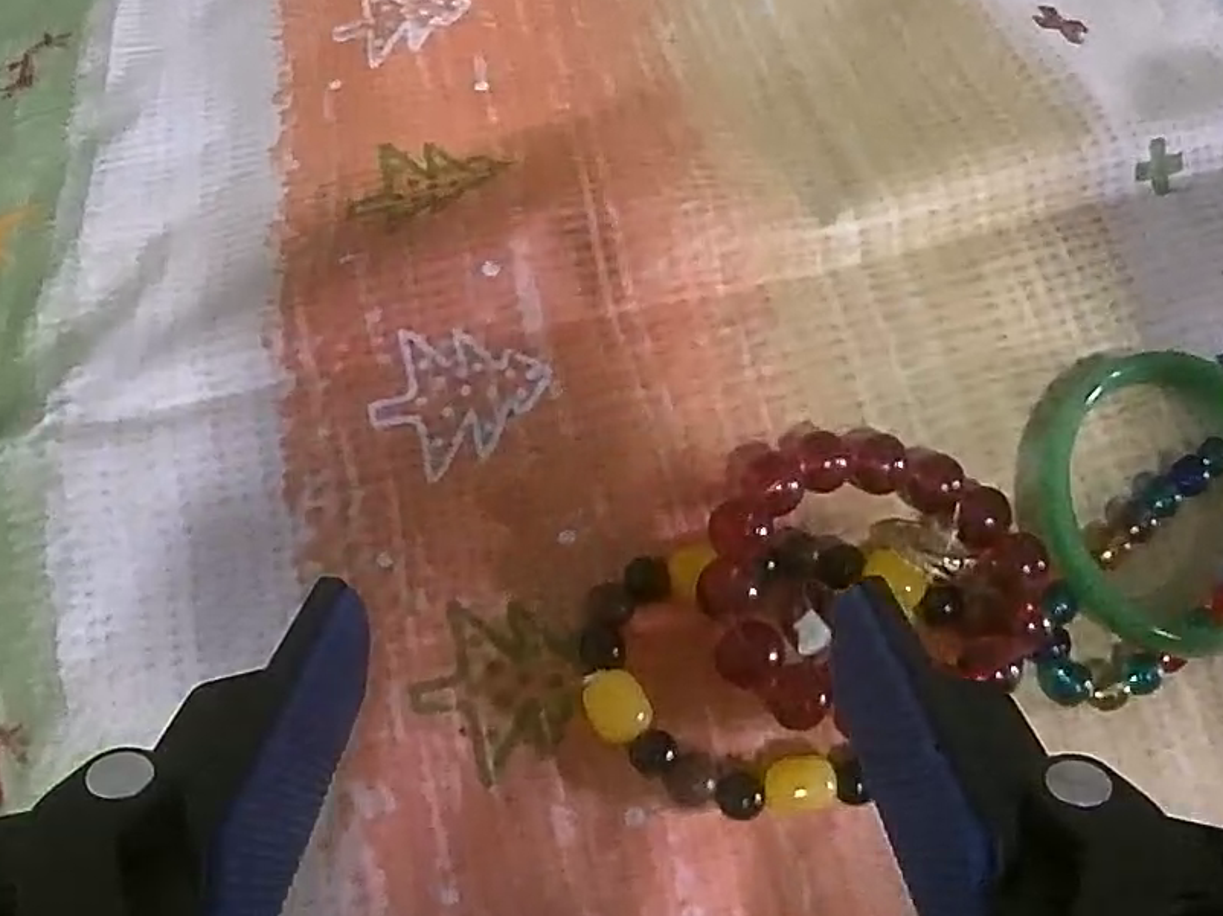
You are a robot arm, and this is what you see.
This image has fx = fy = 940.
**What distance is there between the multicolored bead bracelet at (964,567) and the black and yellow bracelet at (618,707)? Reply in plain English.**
The direct distance between the multicolored bead bracelet at (964,567) and the black and yellow bracelet at (618,707) works out to 77 mm.

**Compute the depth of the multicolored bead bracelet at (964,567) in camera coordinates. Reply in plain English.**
As far as I can tell, the multicolored bead bracelet at (964,567) is 183 mm from the camera.

